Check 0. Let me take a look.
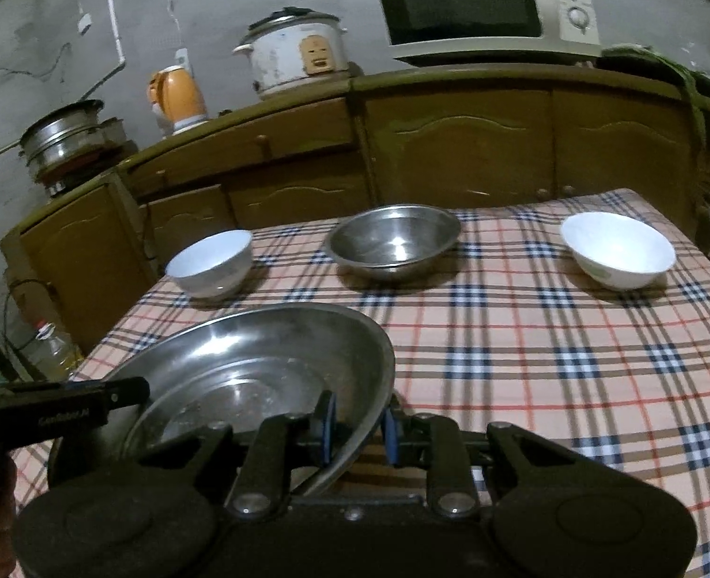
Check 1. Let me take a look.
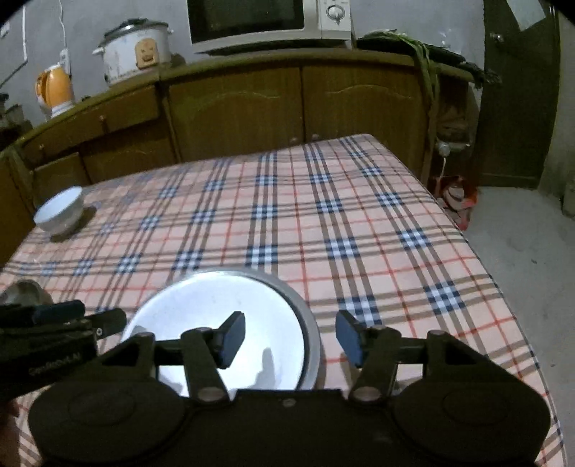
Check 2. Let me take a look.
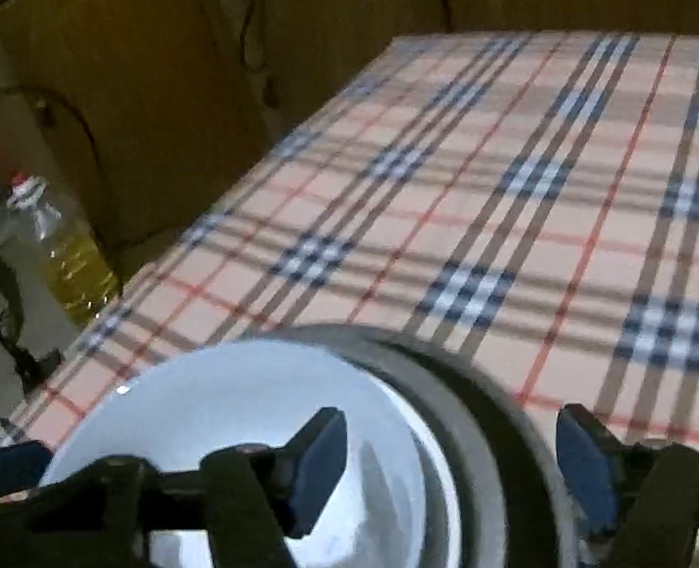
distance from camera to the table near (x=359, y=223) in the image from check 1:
37 centimeters.
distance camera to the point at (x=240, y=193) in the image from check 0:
83 centimeters.
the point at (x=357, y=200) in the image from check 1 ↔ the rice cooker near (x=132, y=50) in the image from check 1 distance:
89 centimeters.
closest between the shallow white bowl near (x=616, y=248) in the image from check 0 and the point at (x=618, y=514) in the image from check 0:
The point at (x=618, y=514) in the image from check 0.
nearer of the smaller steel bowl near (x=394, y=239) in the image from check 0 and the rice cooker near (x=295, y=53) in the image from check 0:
The smaller steel bowl.
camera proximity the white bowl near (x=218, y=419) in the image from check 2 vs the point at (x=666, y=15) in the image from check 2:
The white bowl near (x=218, y=419) in the image from check 2.
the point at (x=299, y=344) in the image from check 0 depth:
21 centimeters.
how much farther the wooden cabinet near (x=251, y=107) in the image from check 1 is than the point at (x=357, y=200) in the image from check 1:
22 centimeters.
